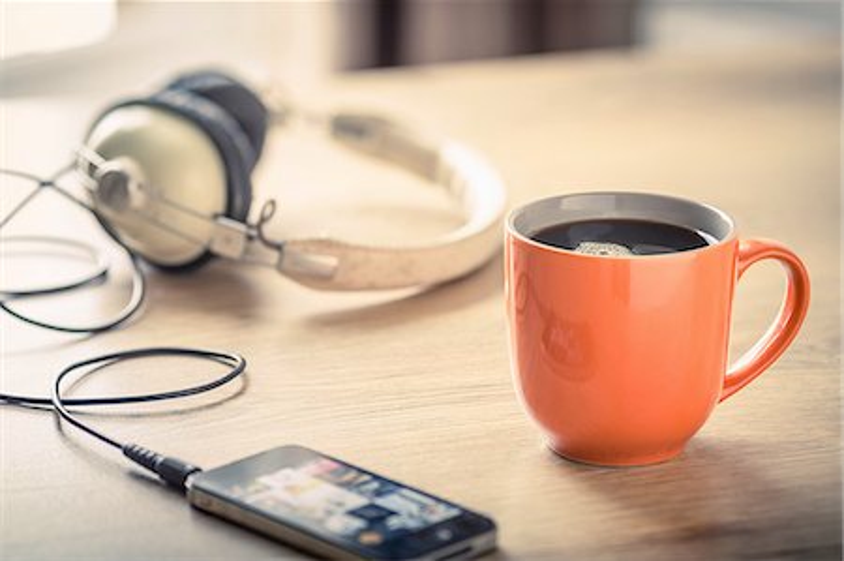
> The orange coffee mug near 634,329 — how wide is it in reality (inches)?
4 inches.
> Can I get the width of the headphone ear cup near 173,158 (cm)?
8 centimeters.
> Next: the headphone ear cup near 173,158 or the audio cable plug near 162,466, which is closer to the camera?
The audio cable plug.
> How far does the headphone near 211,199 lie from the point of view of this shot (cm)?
99 centimeters.
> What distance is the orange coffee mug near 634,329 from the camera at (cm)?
77 centimeters.
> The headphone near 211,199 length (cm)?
19 centimeters.
